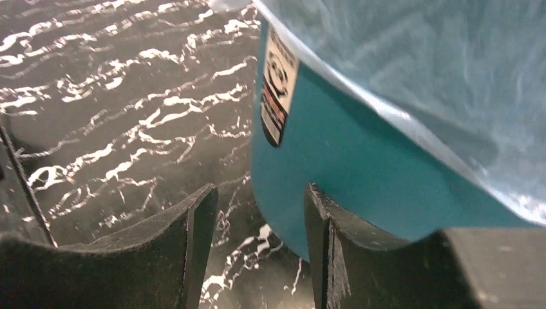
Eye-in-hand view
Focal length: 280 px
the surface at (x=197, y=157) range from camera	34.0 cm
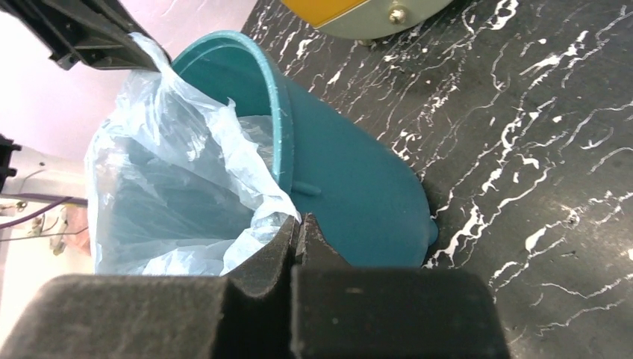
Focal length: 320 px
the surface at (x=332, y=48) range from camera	55.8 cm
